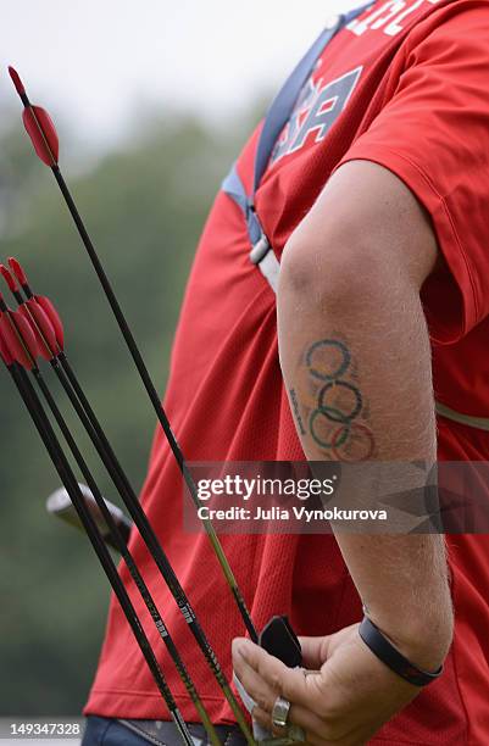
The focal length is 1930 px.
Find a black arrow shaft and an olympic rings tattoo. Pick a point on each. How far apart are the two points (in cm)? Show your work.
Black arrow shaft: at (154, 399), depth ~ 168.5 cm
Olympic rings tattoo: at (337, 404), depth ~ 146.2 cm
Gap in the image plane ~ 14.9 cm
Depth gap = 168.5 - 146.2 = 22.3 cm
Total distance = sqrt(gap in the image plane**2 + depth gap**2) = sqrt(14.9**2 + 22.3**2) = 26.8 cm
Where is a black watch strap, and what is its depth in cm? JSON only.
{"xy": [394, 656], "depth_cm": 147.9}
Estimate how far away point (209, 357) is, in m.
1.782
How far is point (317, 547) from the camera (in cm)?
162.3
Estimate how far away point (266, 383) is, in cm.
166.2
